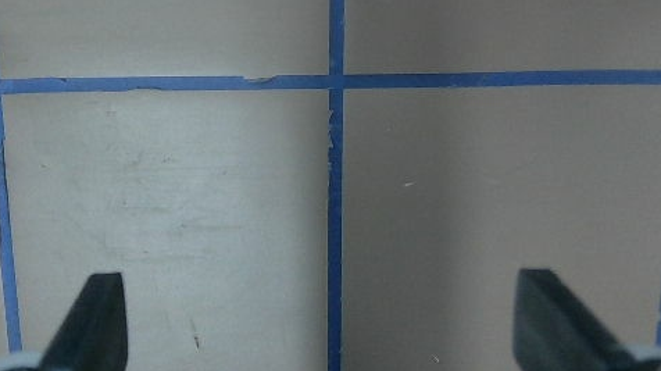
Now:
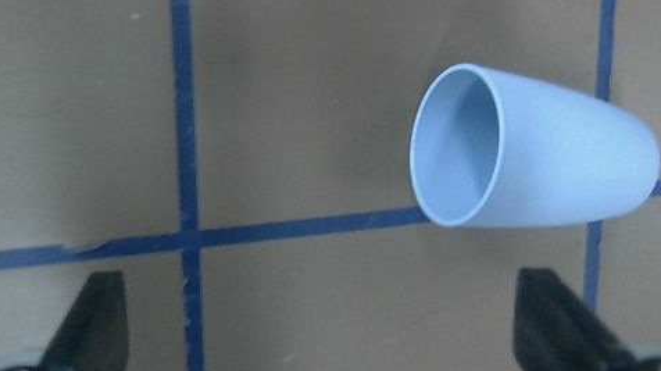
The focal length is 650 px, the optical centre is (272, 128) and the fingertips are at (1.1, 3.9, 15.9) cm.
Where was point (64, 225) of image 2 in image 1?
[243, 62]
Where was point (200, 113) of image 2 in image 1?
out of view
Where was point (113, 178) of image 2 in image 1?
[281, 29]
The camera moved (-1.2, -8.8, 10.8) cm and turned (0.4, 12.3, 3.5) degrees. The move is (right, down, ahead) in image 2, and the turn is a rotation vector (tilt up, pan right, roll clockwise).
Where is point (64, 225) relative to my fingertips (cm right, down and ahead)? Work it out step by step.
Match in image 1: (243, 62)
Lens distortion: small
Without the rotation = (243, 62) rotated by (-0.4, -12.3, -3.5) degrees = (96, 71)
Parallax in y = 71 − 225 = -154 px
Pixels from centre = 71 − 128 = -57 px
Depth = (focal length × move down − pixels from centre × move ahead) / parallax = (650 × (-8.8) − (-57) × 10.8) / (-154) = (-5720 − (-615.6)) / (-154) = -5104.4 / (-154) = 33.1 cm
Right of the camera = (x − centre x) × depth / focal length = (64 − 272) × 33.1 / 650 = -10.6 cm
Down from the camera = (y − centre y) × depth / focal length = (225 − 128) × 33.1 / 650 = 4.9 cm
Offset = (right, down, depth) − fingertips = (-10.6, 4.9, 33.1) − (1.1, 3.9, 15.9) = (-11.7, 1.0, 17.2) cm
Between the fingers? no
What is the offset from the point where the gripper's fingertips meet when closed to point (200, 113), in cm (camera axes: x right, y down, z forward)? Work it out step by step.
Match in image 1: out of view, so can't triangulate
Depth ≈ 33.2 cm
Right of the camera = (x − centre x) × depth / focal length = (200 − 272) × 33.2 / 650 = -3.7 cm
Down from the camera = (y − centre y) × depth / focal length = (113 − 128) × 33.2 / 650 = -0.8 cm
Offset = (right, down, depth) − fingertips = (-3.7, -0.8, 33.2) − (1.1, 3.9, 15.9) = (-4.8, -4.7, 17.3) cm
Between the fingers? no
